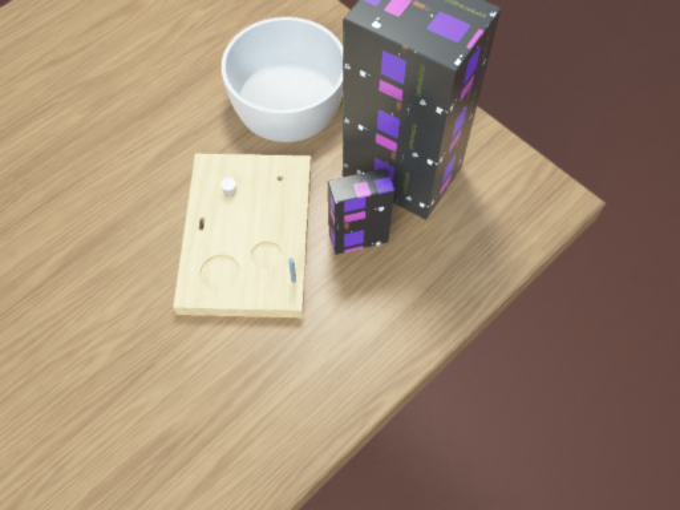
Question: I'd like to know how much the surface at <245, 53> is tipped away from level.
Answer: 83 degrees

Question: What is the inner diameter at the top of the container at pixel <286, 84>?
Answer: 10 centimetres

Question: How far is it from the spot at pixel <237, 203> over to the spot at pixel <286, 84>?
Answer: 13 centimetres

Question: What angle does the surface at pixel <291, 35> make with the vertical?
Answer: 5 degrees

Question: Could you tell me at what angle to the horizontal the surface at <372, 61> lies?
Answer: 90 degrees

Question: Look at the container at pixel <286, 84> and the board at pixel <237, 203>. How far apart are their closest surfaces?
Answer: 2 centimetres

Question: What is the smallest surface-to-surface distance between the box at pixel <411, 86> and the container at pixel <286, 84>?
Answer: 3 centimetres

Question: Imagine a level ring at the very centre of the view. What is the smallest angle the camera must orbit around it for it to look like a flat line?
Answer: 62 degrees

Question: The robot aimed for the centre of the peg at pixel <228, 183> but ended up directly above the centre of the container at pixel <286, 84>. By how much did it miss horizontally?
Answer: 11 centimetres

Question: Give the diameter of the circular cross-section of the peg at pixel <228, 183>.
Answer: 1 centimetre

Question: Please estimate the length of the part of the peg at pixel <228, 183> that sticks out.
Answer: 1 centimetre

